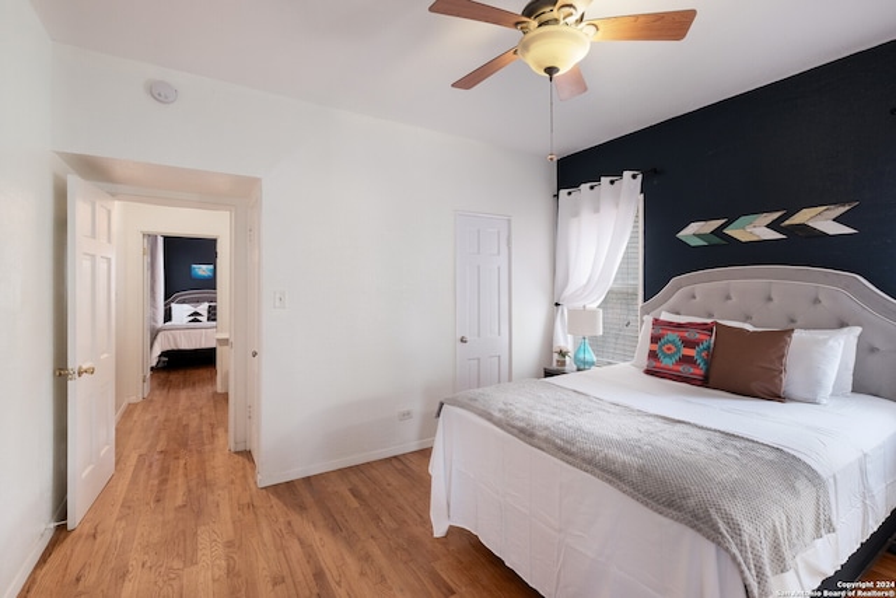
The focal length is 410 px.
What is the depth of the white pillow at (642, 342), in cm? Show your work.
Opposite edges: (651, 316), (638, 368)
Physical size ≈ 39.4 cm
Size in the image = √((651 − 638)² + (368 − 316)²) = 54 px
Depth = focal length × physical size ÷ size in the image = 410 × 39.4 ÷ 54 = 299.1 cm
